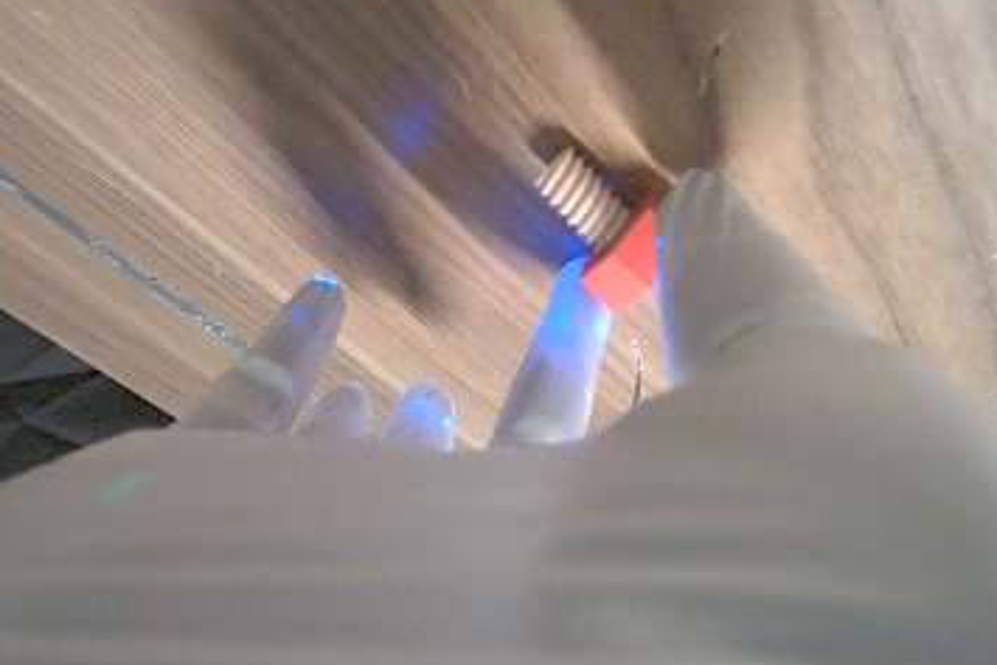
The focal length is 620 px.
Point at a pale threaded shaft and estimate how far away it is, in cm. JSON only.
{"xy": [574, 186], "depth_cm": 14.1}
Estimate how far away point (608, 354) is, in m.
0.205
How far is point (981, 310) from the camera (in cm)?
13.5
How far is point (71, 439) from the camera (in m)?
0.512
